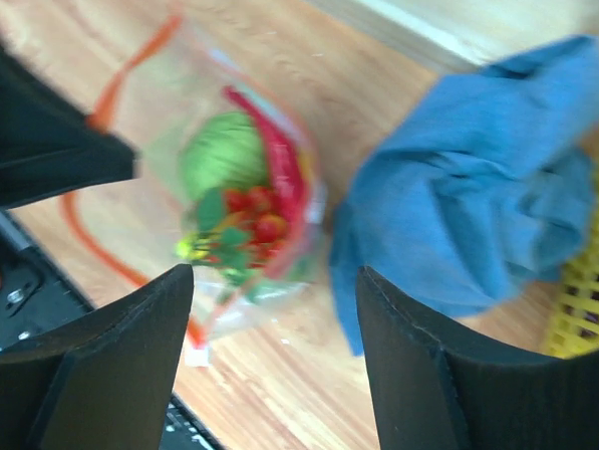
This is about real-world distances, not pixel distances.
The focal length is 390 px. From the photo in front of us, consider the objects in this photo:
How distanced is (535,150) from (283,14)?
0.336m

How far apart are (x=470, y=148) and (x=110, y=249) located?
0.418 m

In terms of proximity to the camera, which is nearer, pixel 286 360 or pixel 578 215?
pixel 578 215

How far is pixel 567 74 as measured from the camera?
262 mm

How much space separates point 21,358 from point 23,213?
54.4 cm

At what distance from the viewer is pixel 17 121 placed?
17.8 cm

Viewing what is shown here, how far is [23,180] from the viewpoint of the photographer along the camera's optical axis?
0.196 meters

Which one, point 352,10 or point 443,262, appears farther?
point 352,10

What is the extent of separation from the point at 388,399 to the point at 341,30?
45.4 centimetres

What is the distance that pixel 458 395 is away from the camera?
62 millimetres

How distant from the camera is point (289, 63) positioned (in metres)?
0.468

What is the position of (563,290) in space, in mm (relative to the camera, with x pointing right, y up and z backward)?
(259, -65, -386)

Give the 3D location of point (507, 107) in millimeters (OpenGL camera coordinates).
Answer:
(169, 95, -318)

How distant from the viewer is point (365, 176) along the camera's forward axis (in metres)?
0.352

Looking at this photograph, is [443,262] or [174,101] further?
[174,101]

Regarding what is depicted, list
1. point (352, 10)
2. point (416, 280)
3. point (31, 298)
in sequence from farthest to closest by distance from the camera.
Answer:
point (31, 298), point (352, 10), point (416, 280)

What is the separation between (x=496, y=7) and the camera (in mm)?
436

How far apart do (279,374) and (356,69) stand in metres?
0.362

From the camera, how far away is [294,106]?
1.519ft

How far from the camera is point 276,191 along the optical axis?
32.4 cm

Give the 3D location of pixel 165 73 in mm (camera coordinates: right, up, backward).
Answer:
(-171, 192, -489)

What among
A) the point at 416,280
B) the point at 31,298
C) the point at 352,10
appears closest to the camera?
the point at 416,280

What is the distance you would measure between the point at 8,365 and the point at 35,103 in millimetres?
167
